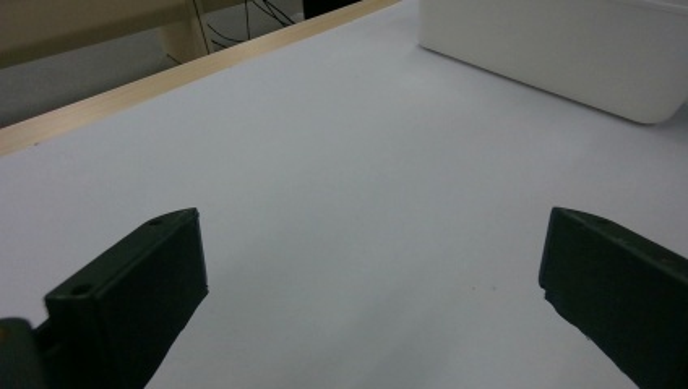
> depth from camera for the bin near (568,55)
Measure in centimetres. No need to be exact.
Looking through the camera, the bin near (568,55) is about 31 cm away.
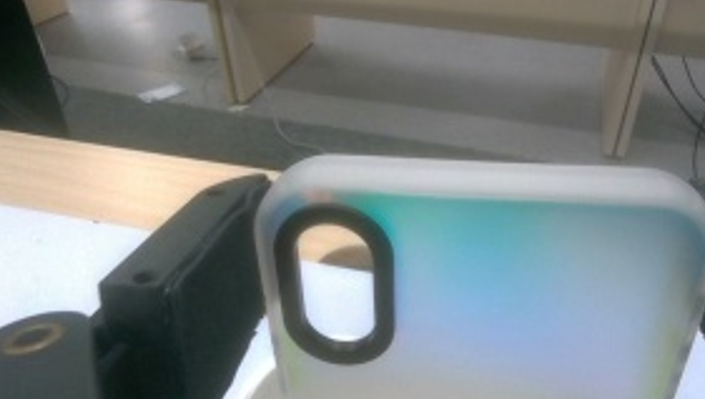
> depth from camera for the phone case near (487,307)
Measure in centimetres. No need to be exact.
Looking through the camera, the phone case near (487,307) is about 8 cm away.
